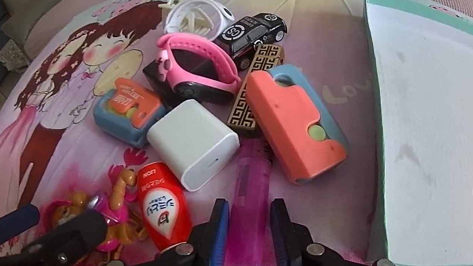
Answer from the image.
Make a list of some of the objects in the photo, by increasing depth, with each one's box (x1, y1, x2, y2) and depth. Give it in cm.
1. red bottle: [137, 162, 192, 252], 11.4 cm
2. orange and blue toy: [246, 65, 348, 184], 11.7 cm
3. white power adapter: [147, 100, 240, 191], 12.5 cm
4. pink wristwatch: [157, 33, 241, 103], 13.9 cm
5. black gold patterned box: [226, 44, 284, 137], 14.6 cm
6. black toy car: [214, 13, 287, 70], 17.0 cm

